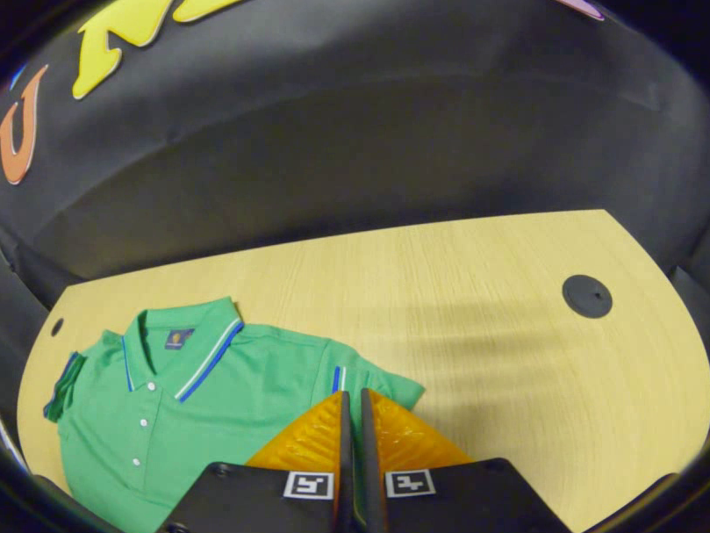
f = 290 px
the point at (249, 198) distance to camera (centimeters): 31.2
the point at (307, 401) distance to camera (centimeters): 17.8
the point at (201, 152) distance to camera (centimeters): 25.7
